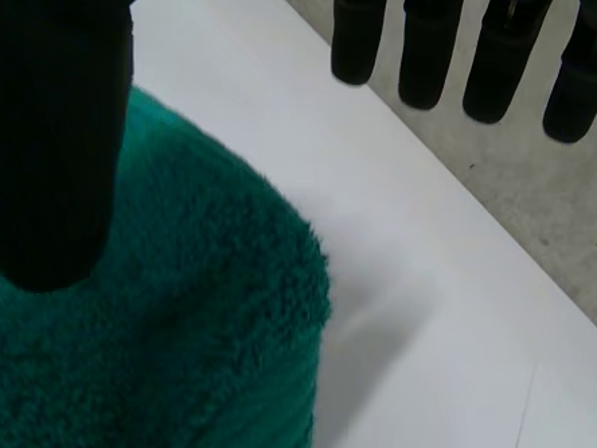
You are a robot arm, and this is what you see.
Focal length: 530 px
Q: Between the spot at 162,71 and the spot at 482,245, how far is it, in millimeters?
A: 262 mm.
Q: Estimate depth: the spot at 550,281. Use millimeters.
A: 465 mm.
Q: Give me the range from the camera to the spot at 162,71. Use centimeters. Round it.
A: 27 cm.
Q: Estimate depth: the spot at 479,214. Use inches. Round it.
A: 18 in.
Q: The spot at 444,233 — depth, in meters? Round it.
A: 0.36 m.
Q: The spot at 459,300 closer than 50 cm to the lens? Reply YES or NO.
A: YES.
